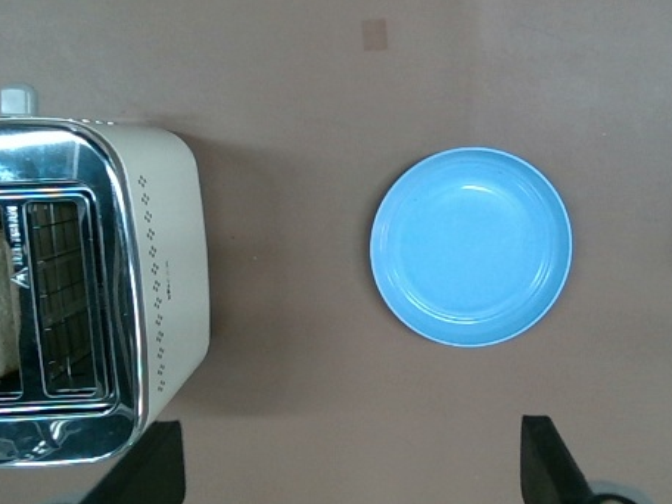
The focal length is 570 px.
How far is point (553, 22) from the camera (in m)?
0.56
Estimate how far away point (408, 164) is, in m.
0.57
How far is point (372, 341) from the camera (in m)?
0.59
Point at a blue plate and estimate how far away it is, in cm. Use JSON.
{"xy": [470, 235], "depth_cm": 57.3}
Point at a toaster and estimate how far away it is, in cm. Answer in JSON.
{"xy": [95, 201], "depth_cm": 38.7}
